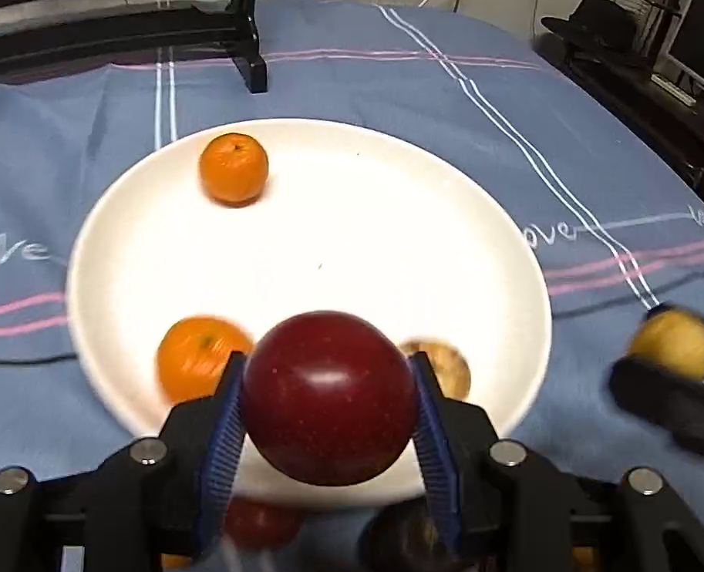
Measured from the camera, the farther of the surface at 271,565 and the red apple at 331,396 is the surface at 271,565.
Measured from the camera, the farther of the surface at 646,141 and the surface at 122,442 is the surface at 646,141.
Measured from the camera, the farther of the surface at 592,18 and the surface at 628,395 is the surface at 592,18.
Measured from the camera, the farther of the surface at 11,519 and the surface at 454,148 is the surface at 454,148.
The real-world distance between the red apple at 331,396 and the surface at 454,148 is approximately 33.8 centimeters.
